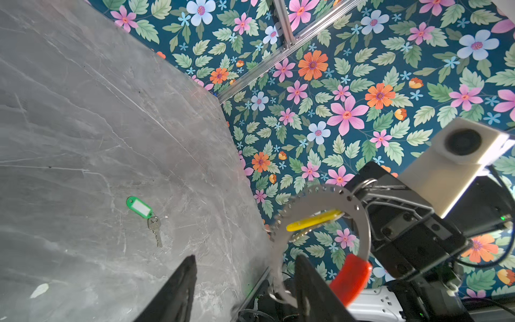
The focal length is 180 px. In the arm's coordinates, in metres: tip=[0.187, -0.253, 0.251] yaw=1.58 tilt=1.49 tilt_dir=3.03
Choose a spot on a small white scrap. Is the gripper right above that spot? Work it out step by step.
Small white scrap: pixel (39, 290)
Where the gripper would land: below the image
Gap right in the image ≈ -0.021 m
Gap up in the image ≈ 0.036 m
Image right, in the arm's axes = (cos(yaw), sin(yaw)) = (cos(1.58), sin(1.58)) = (-0.009, 1.000)
Image up, in the arm's axes = (-sin(yaw), cos(yaw)) = (-1.000, -0.009)
Move = gap right · image right + gap up · image up = -0.021 · (-0.009, 1.000) + 0.036 · (-1.000, -0.009) = (-0.036, -0.021) m
New position = tip + move = (0.187, -0.253) + (-0.036, -0.021) = (0.151, -0.274) m
Distance to move = √((-0.036)² + (-0.021)²) = 0.042 m
Lined up (within 0.02 m)? 0.042 ≥ 0.02, so no
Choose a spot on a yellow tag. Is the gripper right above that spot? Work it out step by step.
Yellow tag: pixel (314, 221)
Where the gripper would land: below the image
Gap right in the image ≈ 0.054 m
Gap up in the image ≈ 0.049 m
Image right, in the arm's axes = (cos(yaw), sin(yaw)) = (cos(1.58), sin(1.58)) = (-0.009, 1.000)
Image up, in the arm's axes = (-sin(yaw), cos(yaw)) = (-1.000, -0.009)
Move = gap right · image right + gap up · image up = 0.054 · (-0.009, 1.000) + 0.049 · (-1.000, -0.009) = (-0.049, 0.054) m
New position = tip + move = (0.187, -0.253) + (-0.049, 0.054) = (0.138, -0.199) m
Distance to move = √((-0.049)² + 0.054²) = 0.073 m
Lined up (within 0.02 m)? 0.073 ≥ 0.02, so no
